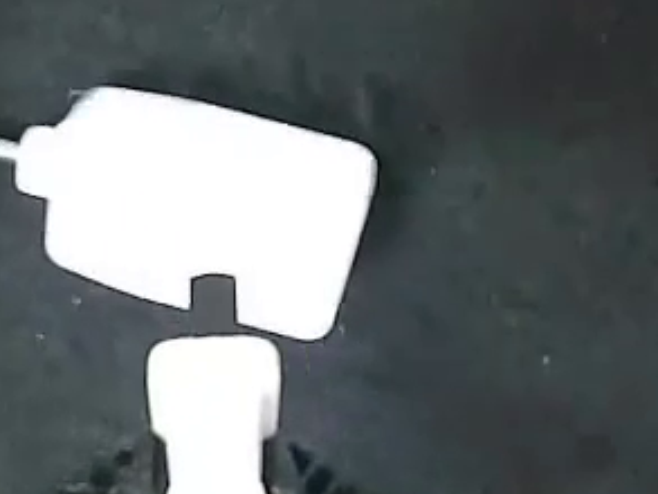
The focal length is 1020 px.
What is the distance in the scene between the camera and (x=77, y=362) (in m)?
0.197

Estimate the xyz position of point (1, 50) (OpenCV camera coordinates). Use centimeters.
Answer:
(-5.3, -3.2, 16.7)

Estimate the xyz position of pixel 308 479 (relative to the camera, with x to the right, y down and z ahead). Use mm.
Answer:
(-2, 28, 121)

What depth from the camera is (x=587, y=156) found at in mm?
176

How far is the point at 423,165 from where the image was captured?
17.7 cm

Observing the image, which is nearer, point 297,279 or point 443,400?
point 297,279

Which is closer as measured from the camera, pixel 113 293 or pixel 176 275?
pixel 176 275

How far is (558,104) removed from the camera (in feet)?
0.563

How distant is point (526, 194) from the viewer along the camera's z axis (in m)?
0.179

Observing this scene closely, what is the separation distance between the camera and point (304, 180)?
16.0 centimetres

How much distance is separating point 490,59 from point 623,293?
51 millimetres

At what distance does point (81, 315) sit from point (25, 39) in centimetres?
5.3

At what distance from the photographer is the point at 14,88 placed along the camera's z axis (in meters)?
0.170

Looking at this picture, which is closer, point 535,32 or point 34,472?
point 535,32

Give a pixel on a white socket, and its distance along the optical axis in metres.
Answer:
[203, 214], 0.161 metres

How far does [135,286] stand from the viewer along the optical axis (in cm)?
17.1

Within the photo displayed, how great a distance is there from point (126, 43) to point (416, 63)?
47 millimetres

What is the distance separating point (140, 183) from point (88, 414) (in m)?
0.064

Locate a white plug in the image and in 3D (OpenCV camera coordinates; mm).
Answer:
(214, 394), at (-14, 18, 124)
